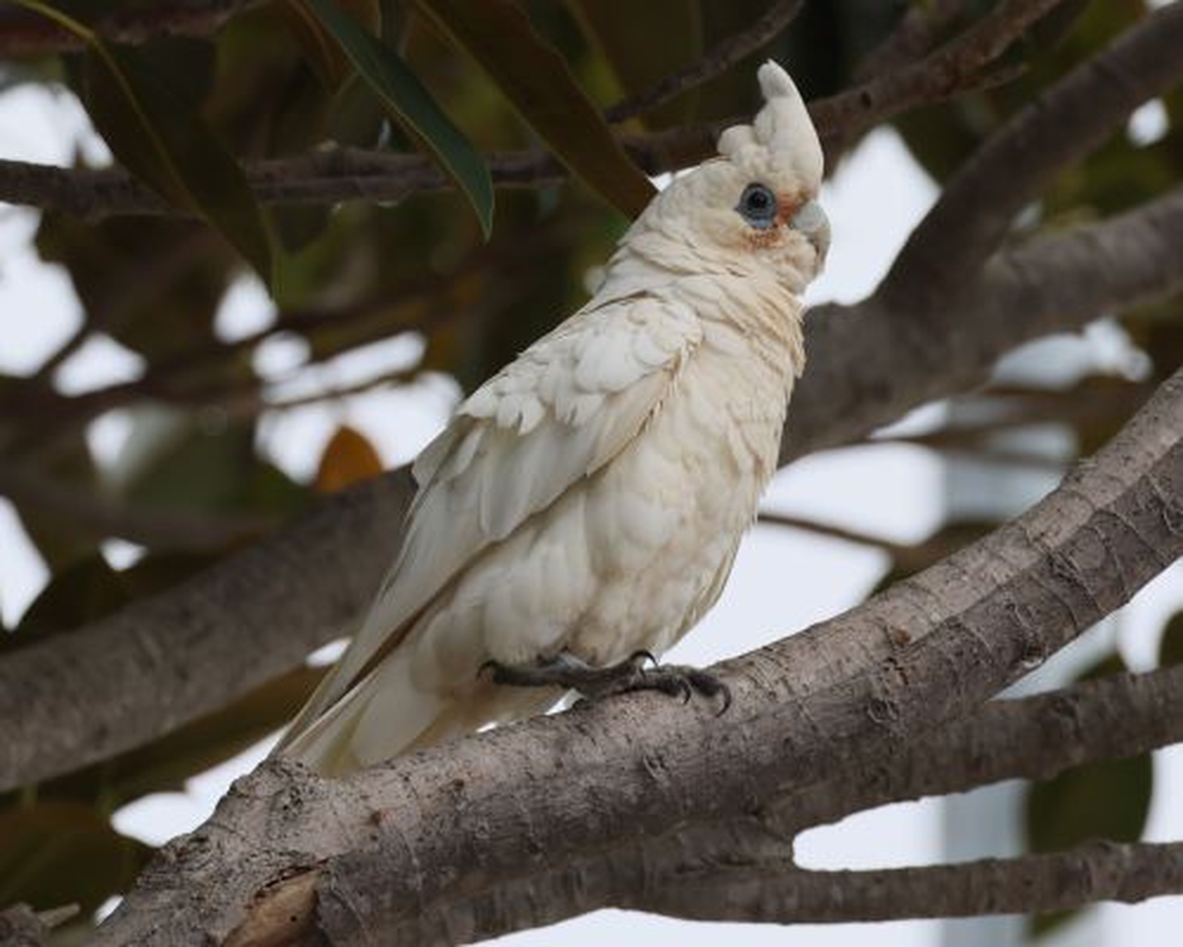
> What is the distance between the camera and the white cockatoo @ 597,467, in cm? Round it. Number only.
136
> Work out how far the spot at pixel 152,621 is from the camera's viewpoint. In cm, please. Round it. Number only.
161
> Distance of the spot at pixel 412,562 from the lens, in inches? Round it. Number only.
54
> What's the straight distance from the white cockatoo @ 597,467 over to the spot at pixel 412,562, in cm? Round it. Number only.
9
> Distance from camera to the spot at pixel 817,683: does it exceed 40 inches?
yes
